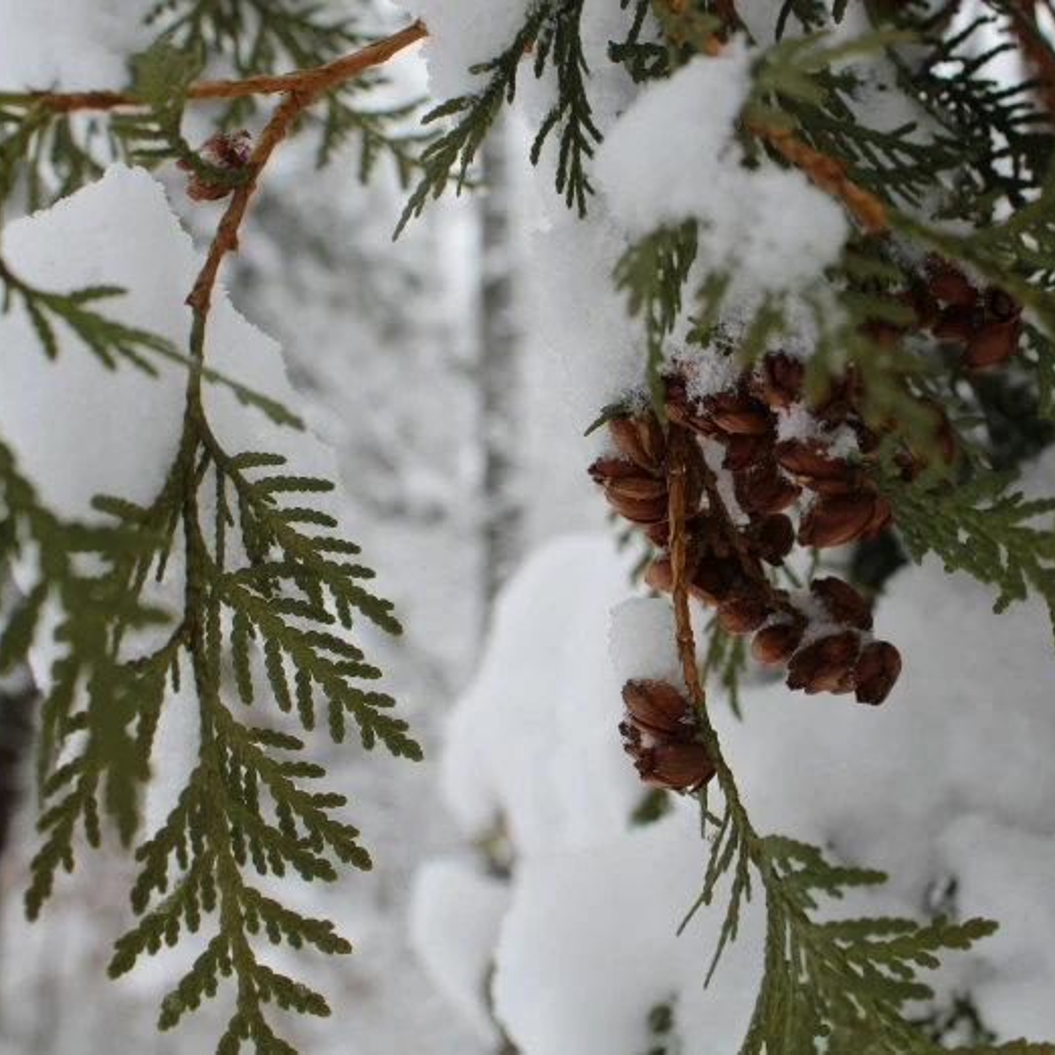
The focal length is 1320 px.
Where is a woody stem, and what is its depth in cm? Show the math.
Position in the image: (682, 558)
Endpoints: (674, 423), (698, 708)
Size in pixels = √((698 - 674)² + (708 - 423)²) = 286 px
Physical size ≈ 3.5 cm
Depth = focal length · physical size / size in pixels = 1320 · 3.5 / 286 = 16.2 cm
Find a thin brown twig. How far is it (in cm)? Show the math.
Position in the image: (249, 83)
Endpoints: (31, 96), (427, 35)
Size in pixels = √((427 - 31)² + (96 - 35)²) = 401 px
Physical size ≈ 5.2 cm
Depth = focal length · physical size / size in pixels = 1320 · 5.2 / 401 = 17.1 cm
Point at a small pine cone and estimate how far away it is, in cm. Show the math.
Position in the image: (843, 518)
Endpoints: (799, 530), (890, 508)
Size in pixels = √((890 - 799)² + (530 - 508)²) = 94 px
Physical size ≈ 1.1 cm
Depth = focal length · physical size / size in pixels = 1320 · 1.1 / 94 = 15.4 cm
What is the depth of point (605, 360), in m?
0.168
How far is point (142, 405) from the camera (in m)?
0.160
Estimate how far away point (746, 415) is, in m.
0.155
